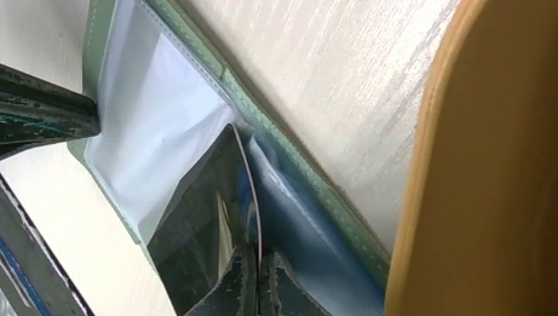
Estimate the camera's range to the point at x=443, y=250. 0.077 m
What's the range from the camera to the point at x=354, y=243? 0.130 m
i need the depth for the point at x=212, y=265 0.175 m
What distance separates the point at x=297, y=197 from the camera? 0.137 m
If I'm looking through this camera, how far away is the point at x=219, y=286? 0.108 m
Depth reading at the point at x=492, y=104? 0.072 m
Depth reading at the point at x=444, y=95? 0.062 m
